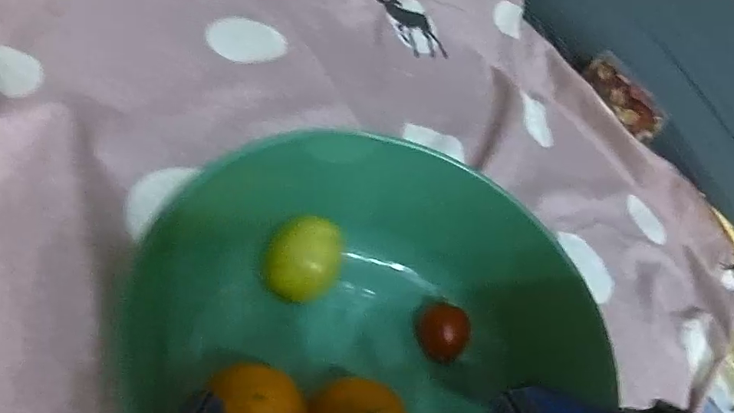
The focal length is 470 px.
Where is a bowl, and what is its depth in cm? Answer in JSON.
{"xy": [566, 285], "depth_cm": 21.9}
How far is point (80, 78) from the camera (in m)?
0.272
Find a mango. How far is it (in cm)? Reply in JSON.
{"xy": [303, 259], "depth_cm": 22.4}
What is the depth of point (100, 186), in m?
0.222
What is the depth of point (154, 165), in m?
0.257
